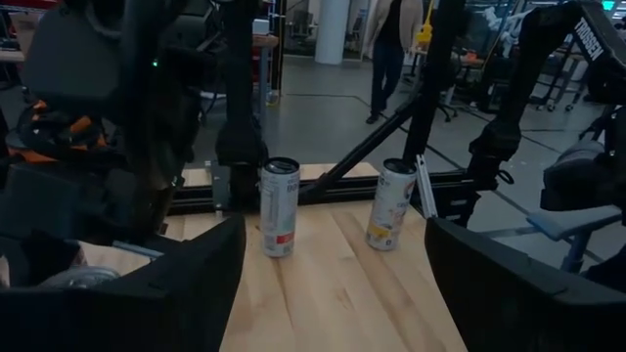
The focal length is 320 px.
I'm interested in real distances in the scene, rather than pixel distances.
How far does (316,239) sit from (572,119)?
6.404m

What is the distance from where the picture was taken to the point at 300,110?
4096 mm

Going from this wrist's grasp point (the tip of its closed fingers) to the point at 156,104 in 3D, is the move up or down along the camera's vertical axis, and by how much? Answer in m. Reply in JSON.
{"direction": "up", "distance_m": 0.067}

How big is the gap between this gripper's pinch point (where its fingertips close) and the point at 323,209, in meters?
0.555

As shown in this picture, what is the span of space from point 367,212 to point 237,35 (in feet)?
1.357

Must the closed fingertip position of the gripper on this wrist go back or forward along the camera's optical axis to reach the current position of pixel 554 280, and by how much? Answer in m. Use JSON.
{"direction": "back", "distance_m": 0.044}

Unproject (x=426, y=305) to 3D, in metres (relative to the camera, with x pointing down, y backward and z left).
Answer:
(0.186, -0.464, -0.165)

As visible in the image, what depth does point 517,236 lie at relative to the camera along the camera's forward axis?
2.158m

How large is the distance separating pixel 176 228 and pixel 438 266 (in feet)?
1.784

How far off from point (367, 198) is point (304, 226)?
18.3 cm

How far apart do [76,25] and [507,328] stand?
0.765ft

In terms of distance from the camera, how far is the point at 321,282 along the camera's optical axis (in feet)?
1.588

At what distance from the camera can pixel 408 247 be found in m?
0.579

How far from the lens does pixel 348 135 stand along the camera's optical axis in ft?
11.395

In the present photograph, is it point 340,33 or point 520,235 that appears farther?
point 340,33

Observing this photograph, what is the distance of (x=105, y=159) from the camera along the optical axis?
22.0 centimetres

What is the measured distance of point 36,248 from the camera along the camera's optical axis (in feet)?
0.720

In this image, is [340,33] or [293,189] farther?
[340,33]

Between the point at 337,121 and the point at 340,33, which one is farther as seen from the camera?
the point at 340,33

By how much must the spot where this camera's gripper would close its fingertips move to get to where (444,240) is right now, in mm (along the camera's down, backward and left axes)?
(-1, 14, -29)

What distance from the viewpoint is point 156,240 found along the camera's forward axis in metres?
0.232

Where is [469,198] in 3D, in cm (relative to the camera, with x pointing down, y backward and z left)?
(4.8, -80.9, -39.7)

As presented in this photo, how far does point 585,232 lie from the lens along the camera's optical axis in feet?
2.125

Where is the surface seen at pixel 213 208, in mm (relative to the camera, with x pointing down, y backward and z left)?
(57, -610, 195)

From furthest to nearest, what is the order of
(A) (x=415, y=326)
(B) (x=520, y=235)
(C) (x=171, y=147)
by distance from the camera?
1. (B) (x=520, y=235)
2. (A) (x=415, y=326)
3. (C) (x=171, y=147)

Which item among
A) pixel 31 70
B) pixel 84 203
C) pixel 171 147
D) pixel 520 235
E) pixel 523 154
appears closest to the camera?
pixel 31 70

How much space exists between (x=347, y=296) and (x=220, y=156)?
12.49 inches
